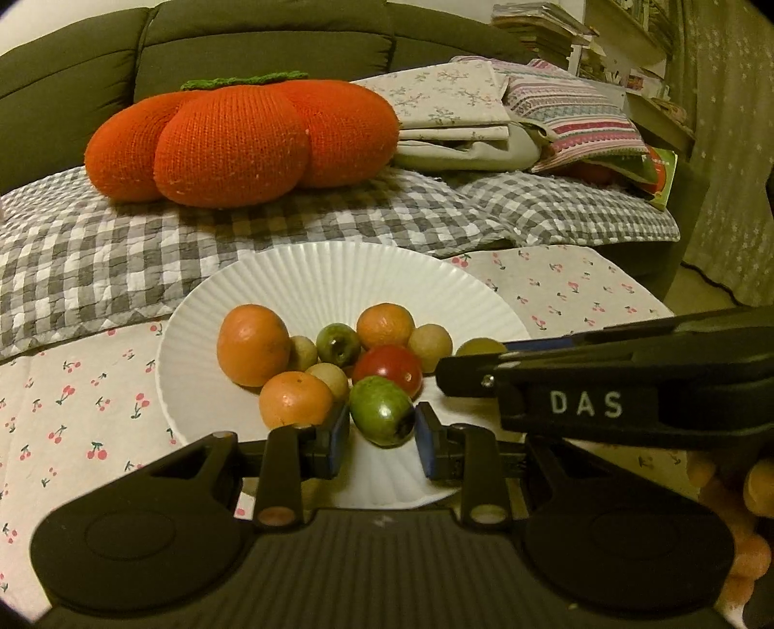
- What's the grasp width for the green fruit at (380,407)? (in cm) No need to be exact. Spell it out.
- three centimetres
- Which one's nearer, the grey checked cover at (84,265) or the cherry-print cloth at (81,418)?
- the cherry-print cloth
